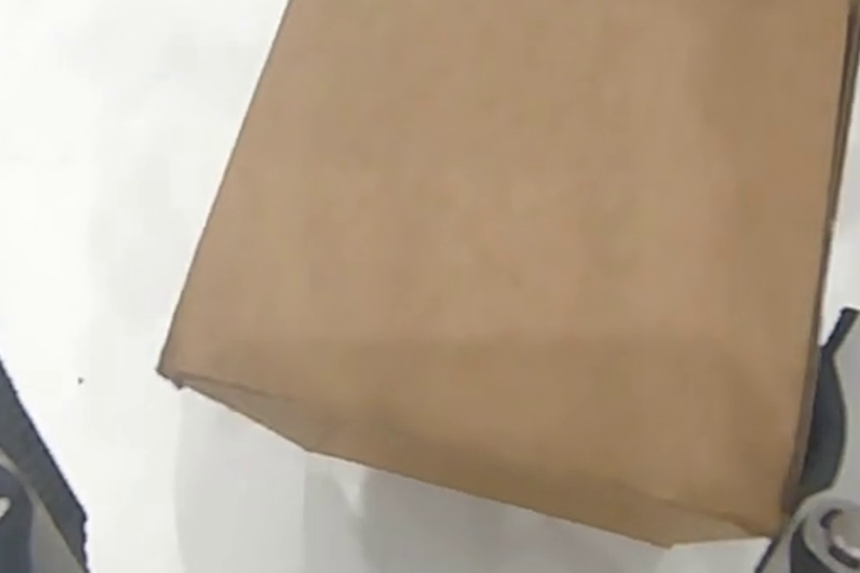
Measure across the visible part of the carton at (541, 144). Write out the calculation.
True size: about 7.9 cm
Endpoints: (263, 69), (832, 224)
Apparent size = sqrt((832 - 263)^2 + (224 - 69)^2) = 590 px
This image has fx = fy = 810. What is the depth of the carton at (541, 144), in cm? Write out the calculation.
Depth = focal length * true size / apparent size = 810 * 7.9 / 590 = 10.8 cm
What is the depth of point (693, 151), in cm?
10.5
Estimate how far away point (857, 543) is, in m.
0.081
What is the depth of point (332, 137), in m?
0.107
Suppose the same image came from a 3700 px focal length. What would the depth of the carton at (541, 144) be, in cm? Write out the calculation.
Depth = focal length * true size / apparent size = 3700 * 7.9 / 590 = 49.5 cm
